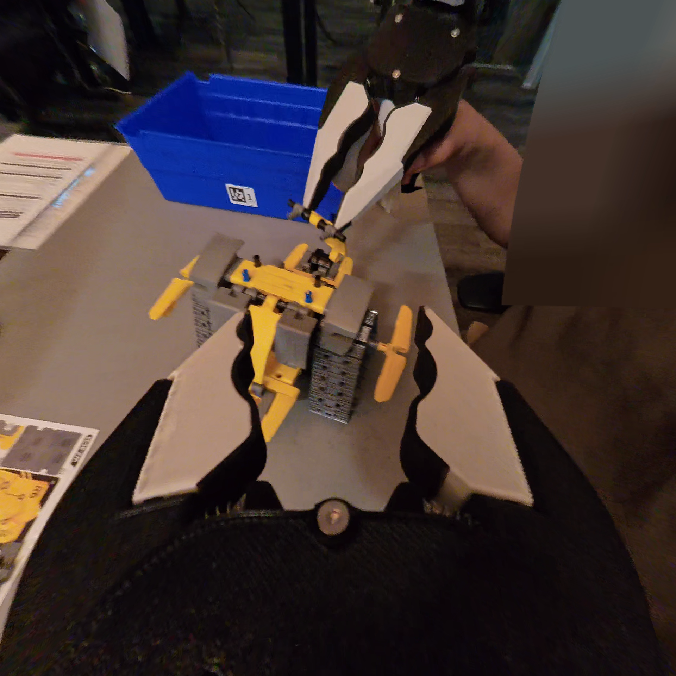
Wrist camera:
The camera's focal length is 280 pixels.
Going by depth from the camera, is pixel <196, 285> the nearer one relative to pixel <153, 460>? Answer yes or no.

No.

Given 30cm, is pixel <665, 426> nearer the camera than that? Answer yes or no.

Yes.

How far is pixel <81, 576> from where the picture was taken? Measure in centimetres. Round it.

5

Depth of pixel <226, 351> from the viewer? Measure in centimetres. Round it.

10

What's the camera's distance to pixel <303, 100>? Measure in centimetres. Round it.

47

Could you work out the distance between pixel <153, 460> and pixel <303, 100>? Measure in centimetres. Round it.

58

What's the depth to pixel <100, 124>? Measure in centimetres. Round it.

195

Between pixel <100, 124> and pixel <81, 576>, what's the distance? Measure in centimetres. Round it.

290

